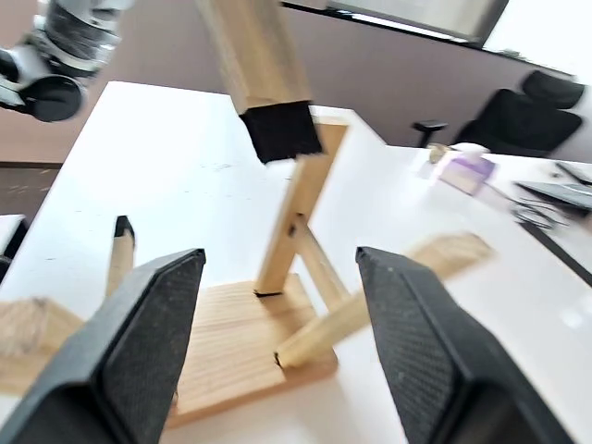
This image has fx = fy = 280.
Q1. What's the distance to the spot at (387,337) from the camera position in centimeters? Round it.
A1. 8 cm

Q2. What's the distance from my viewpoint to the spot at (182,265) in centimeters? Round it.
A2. 8 cm

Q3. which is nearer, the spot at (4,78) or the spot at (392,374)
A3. the spot at (392,374)

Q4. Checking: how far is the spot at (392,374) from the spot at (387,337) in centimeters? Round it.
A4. 1 cm

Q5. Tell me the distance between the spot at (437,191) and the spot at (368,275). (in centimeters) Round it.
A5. 67 cm

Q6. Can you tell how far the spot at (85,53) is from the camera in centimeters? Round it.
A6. 31 cm

